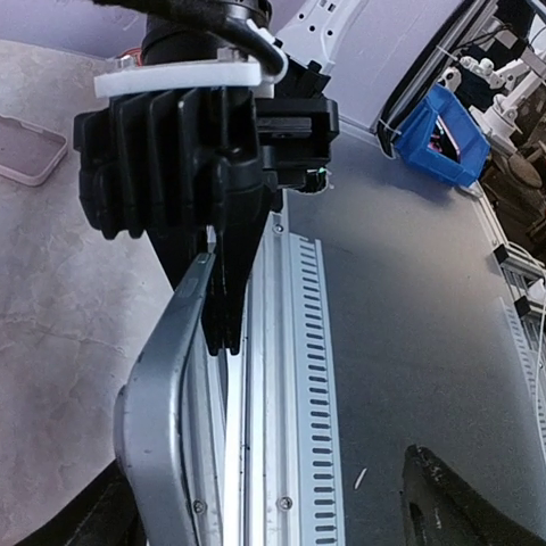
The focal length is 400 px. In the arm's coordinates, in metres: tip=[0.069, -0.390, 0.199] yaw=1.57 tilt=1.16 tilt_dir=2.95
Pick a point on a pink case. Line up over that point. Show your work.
Pink case: pixel (8, 147)
Going straight down, the gripper lands at: (159, 512)
Error right in the picture ≈ -0.211 m
Error up in the picture ≈ 0.300 m
Picture right, in the arm's axes = (cos(yaw), sin(yaw)) = (cos(1.57), sin(1.57)) = (0.001, 1.000)
Picture up, in the arm's axes = (-sin(yaw), cos(yaw)) = (-1.000, 0.001)
Move = error right · picture right + error up · picture up = -0.211 · (0.001, 1.000) + 0.300 · (-1.000, 0.001) = (-0.300, -0.211) m
Goal = tip + move = (0.069, -0.390) + (-0.300, -0.211) = (-0.231, -0.601) m
Distance to move = √((-0.300)² + (-0.211)²) = 0.367 m
Lined up to begin with (within 0.02 m)? 0.367 ≥ 0.02, so no
